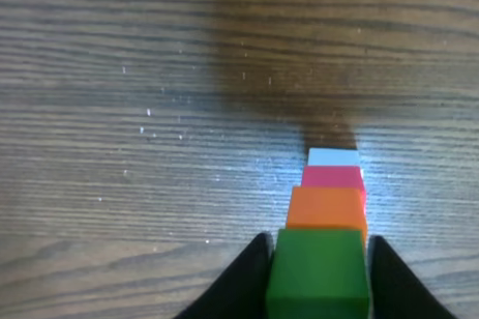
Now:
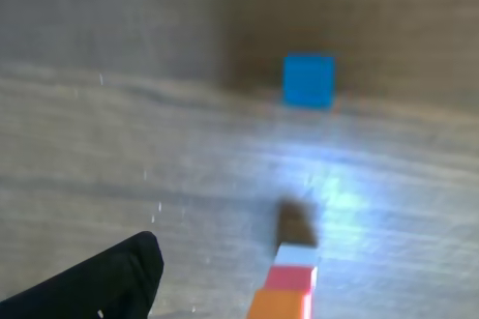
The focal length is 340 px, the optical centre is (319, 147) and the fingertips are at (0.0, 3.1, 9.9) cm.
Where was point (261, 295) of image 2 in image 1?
[300, 195]
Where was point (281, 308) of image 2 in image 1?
[333, 206]
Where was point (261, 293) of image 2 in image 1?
[299, 193]
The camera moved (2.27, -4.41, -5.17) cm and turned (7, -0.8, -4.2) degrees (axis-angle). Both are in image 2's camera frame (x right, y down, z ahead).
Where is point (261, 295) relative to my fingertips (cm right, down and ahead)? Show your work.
Match in image 1: (300, 195)
Lens distortion: small
Corrected for the turn = (300, 195) rotated by (-7, 0.8, 4.2) degrees = (299, 237)
Parallax in y = 237 − 295 = -58 px
Pixels from centre = 237 − 147 = 90 px
Depth = (focal length × move down − pixels from centre × move ahead) / parallax = (340 × (-4.41) − 90 × (-5.17)) / (-58) = (-1499.4 − (-465.3)) / (-58) = -1034.1 / (-58) = 17.8 cm
Right of the camera = (x − centre x) × depth / focal length = (261 − 319) × 17.8 / 340 = -3.0 cm
Down from the camera = (y − centre y) × depth / focal length = (295 − 147) × 17.8 / 340 = 7.7 cm
Offset = (right, down, depth) − fingertips = (-3.0, 7.7, 17.8) − (0.0, 3.1, 9.9) = (-3.0, 4.6, 7.9) cm
Between the fingers? no
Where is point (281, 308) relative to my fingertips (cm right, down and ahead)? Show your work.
Match in image 1: (333, 206)
Lens distortion: small
Corrected for the turn = (333, 206) rotated by (-7, 0.8, 4.2) degrees = (332, 251)
Parallax in y = 251 − 308 = -57 px
Pixels from centre = 251 − 147 = 104 px
Depth = (focal length × move down − pixels from centre × move ahead) / parallax = (340 × (-4.41) − 104 × (-5.17)) / (-57) = (-1499.4 − (-537.68)) / (-57) = -961.72 / (-57) = 16.9 cm
Right of the camera = (x − centre x) × depth / focal length = (281 − 319) × 16.9 / 340 = -1.9 cm
Down from the camera = (y − centre y) × depth / focal length = (308 − 147) × 16.9 / 340 = 8.0 cm
Offset = (right, down, depth) − fingertips = (-1.9, 8.0, 16.9) − (0.0, 3.1, 9.9) = (-1.9, 4.9, 7.0) cm
Between the fingers? no
